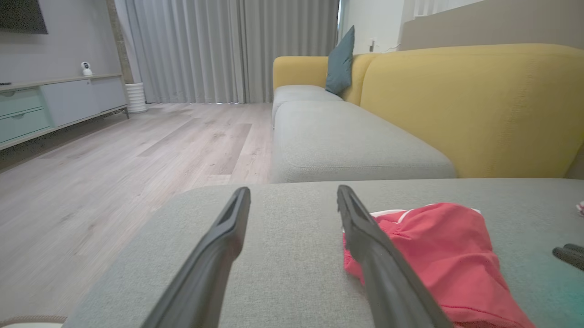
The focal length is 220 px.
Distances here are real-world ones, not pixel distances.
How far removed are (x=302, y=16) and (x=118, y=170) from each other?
10.325 feet

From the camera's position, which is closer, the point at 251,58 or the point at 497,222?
the point at 497,222

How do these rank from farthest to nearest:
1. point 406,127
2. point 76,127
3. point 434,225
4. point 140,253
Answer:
point 76,127, point 406,127, point 140,253, point 434,225

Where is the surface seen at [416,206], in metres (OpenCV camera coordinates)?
(0.213, 0.055, 0.379)

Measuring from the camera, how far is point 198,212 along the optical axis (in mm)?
387

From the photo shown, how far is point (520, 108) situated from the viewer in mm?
548

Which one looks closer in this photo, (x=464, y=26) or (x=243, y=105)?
(x=464, y=26)

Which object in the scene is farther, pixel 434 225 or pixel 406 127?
pixel 406 127

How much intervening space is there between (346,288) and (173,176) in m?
1.30

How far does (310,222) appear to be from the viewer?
34.6cm

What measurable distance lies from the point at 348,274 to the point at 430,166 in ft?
1.82

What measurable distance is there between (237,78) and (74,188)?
277.3 cm

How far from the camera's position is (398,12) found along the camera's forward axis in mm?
1619

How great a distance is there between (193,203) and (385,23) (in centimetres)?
214.8

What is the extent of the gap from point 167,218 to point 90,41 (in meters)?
3.20

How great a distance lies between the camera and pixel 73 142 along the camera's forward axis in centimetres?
181.5

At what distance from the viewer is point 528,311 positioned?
21.4 centimetres

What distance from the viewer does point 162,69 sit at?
333.9cm

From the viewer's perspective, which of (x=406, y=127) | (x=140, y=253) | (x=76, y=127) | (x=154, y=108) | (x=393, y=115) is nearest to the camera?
(x=140, y=253)

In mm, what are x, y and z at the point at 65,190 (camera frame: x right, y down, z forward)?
(-1207, 90, 1135)

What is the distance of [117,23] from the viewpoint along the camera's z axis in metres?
2.53

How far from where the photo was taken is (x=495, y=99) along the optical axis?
591 millimetres

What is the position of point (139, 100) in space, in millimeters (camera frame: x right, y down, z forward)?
(-1952, -937, 2796)
